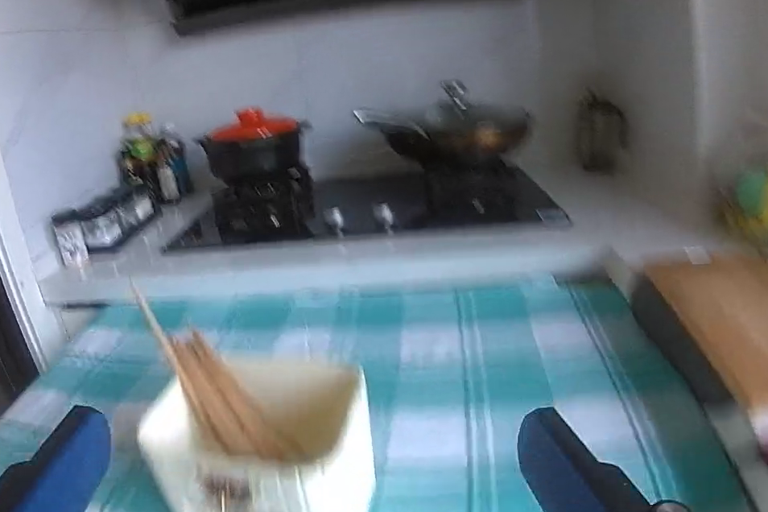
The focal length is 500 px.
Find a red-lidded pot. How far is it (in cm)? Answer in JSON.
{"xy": [256, 146], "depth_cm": 96.1}
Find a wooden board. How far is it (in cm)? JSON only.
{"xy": [734, 328], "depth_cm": 39.0}
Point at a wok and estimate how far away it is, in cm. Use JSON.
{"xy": [457, 132], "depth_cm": 82.9}
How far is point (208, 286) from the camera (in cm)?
81.8
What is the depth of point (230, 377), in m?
0.433
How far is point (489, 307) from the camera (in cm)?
67.7
